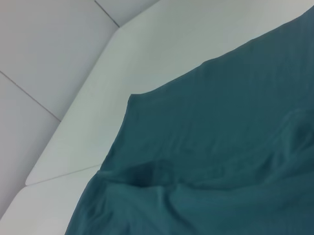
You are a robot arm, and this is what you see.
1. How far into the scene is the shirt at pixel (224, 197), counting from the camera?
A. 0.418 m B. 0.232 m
A
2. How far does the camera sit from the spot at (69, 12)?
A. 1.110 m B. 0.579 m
A
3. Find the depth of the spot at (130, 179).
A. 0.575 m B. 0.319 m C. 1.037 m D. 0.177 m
A
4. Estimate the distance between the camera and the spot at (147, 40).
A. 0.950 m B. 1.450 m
A
